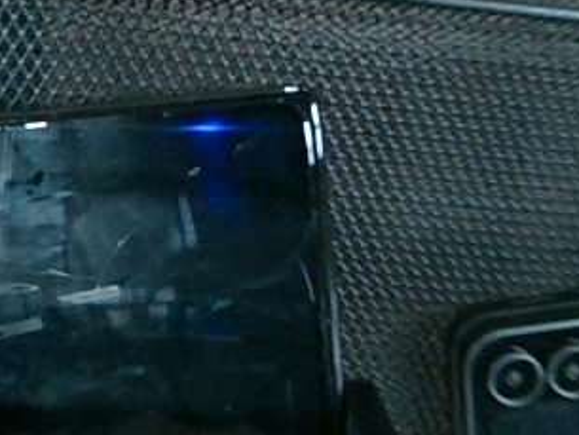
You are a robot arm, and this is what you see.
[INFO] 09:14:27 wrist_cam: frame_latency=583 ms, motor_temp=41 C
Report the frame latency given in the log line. The frame latency is 583 ms.
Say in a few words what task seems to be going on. Possibly handling or picking up phone-like devices
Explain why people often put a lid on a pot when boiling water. A lid traps heat and steam, so the water comes to a boil faster and uses less energy.
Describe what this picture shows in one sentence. A dim close-up shows a shiny black device with a blue light near its top edge, resting on a grey mesh surface beside the corner of another device with round camera-like lenses.
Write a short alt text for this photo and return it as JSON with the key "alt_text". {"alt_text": "A dark, glossy device with a glowing blue light on a woven mesh surface, with part of another device at the lower right."}
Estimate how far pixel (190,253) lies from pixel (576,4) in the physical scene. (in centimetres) about 21.6 cm
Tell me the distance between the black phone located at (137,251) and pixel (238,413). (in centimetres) about 3.7 cm
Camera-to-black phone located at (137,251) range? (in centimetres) about 13.7 cm
